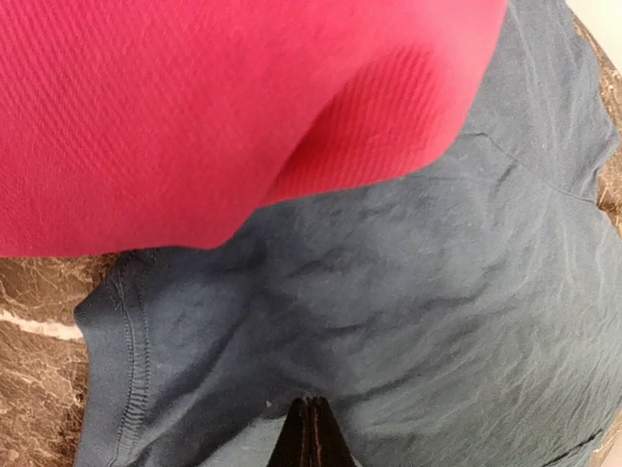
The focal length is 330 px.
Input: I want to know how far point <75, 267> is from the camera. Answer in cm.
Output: 11.1 centimetres.
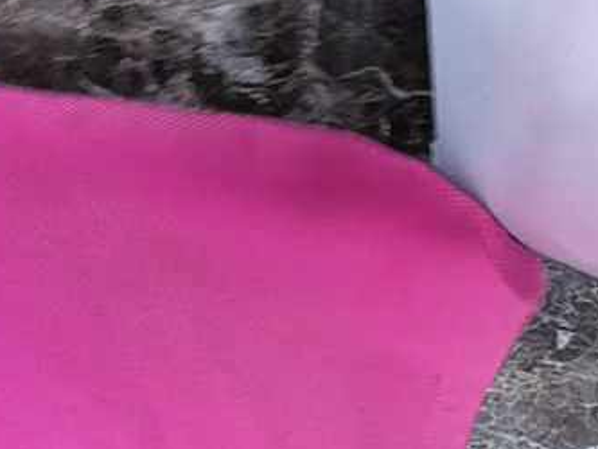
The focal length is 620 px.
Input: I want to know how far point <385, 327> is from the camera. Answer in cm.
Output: 21.0 centimetres.
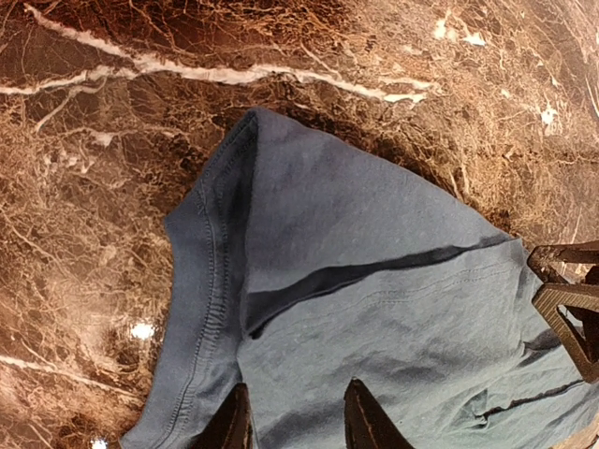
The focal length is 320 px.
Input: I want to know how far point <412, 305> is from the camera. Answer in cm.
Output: 15.8 centimetres.
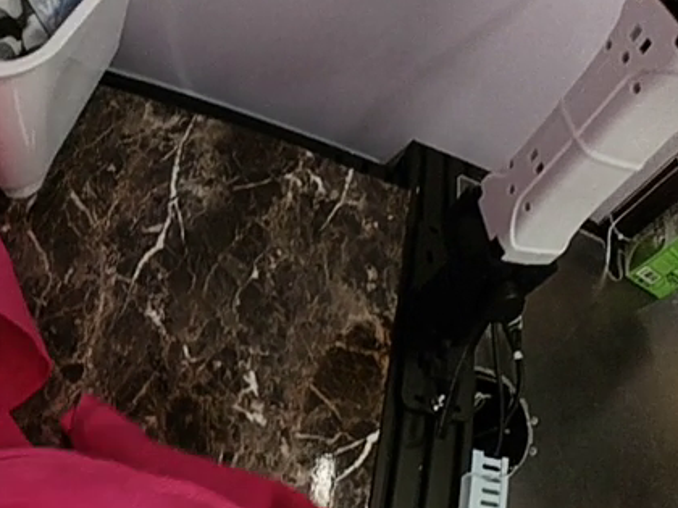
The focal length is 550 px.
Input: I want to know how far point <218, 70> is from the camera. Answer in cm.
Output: 57.4 centimetres.
